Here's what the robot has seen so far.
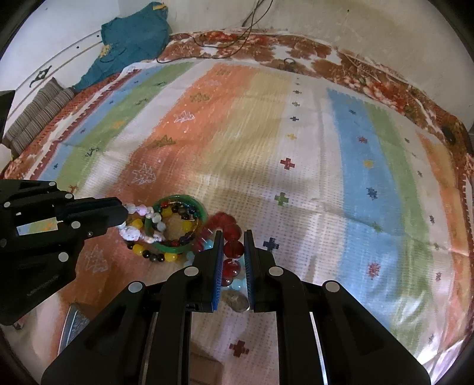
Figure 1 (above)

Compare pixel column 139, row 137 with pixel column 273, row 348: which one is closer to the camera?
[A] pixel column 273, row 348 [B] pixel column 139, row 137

[A] pixel column 273, row 348

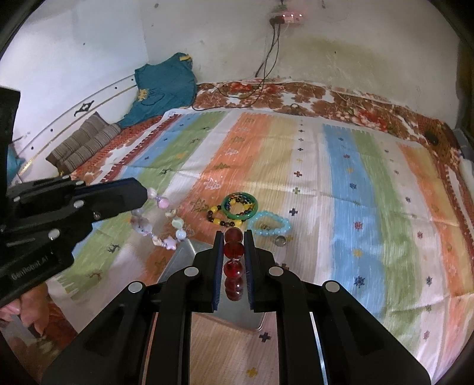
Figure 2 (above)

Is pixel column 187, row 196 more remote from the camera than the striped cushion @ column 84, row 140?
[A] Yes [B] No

[B] No

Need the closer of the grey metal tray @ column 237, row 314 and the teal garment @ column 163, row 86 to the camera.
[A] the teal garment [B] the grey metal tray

[B] the grey metal tray

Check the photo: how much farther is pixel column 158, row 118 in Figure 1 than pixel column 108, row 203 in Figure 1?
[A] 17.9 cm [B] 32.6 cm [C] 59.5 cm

[A] 17.9 cm

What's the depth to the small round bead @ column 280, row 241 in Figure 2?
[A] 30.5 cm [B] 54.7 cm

[A] 30.5 cm

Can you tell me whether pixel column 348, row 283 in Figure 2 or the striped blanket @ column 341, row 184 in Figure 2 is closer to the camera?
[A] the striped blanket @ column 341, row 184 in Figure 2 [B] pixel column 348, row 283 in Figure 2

[B] pixel column 348, row 283 in Figure 2

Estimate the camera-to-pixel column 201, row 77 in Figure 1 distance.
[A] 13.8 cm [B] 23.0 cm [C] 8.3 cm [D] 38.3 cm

[D] 38.3 cm

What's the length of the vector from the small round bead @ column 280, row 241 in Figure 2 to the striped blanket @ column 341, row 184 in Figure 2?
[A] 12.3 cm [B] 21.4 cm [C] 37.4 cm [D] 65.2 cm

[B] 21.4 cm

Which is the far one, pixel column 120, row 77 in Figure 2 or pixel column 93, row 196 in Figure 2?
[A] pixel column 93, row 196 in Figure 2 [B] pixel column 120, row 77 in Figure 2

[B] pixel column 120, row 77 in Figure 2

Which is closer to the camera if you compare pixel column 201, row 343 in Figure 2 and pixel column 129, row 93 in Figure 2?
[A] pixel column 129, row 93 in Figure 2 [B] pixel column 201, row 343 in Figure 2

[B] pixel column 201, row 343 in Figure 2

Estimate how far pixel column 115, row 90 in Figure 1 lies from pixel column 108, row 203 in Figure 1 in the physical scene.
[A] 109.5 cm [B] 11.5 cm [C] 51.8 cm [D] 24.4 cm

[C] 51.8 cm

